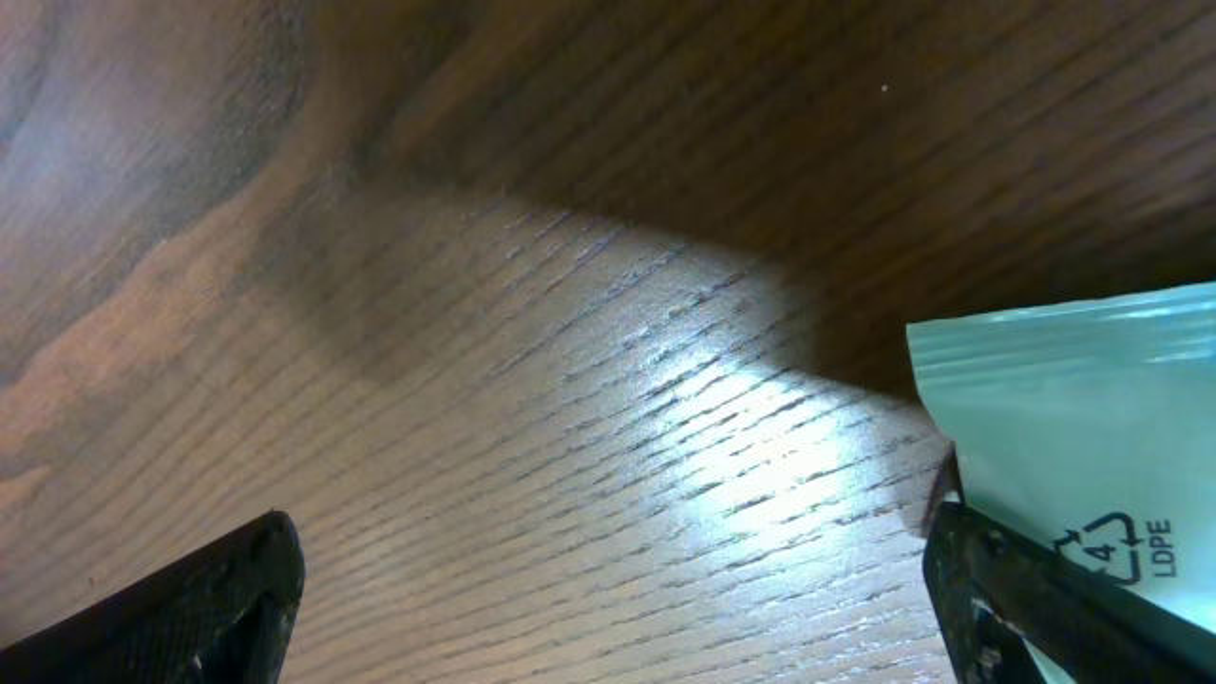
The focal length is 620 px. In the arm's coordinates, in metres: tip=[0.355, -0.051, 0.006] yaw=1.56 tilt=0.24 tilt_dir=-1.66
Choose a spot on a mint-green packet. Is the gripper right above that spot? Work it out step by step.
Mint-green packet: pixel (1066, 388)
Where the gripper would land: (626, 492)
Error right in the image ≈ 0.057 m
Error up in the image ≈ 0.035 m
Image right, in the arm's axes = (cos(yaw), sin(yaw)) = (cos(1.56), sin(1.56)) = (0.011, 1.000)
Image up, in the arm's axes = (-sin(yaw), cos(yaw)) = (-1.000, 0.011)
Move = error right × image right + error up × image up = 0.057 × (0.011, 1.000) + 0.035 × (-1.000, 0.011) = (-0.034, 0.057) m
Goal = tip + move = (0.355, -0.051) + (-0.034, 0.057) = (0.321, 0.006) m
Length of the move = √((-0.034)² + 0.057²) = 0.066 m
Lined up (within 0.02 m)? 0.066 ≥ 0.02, so no
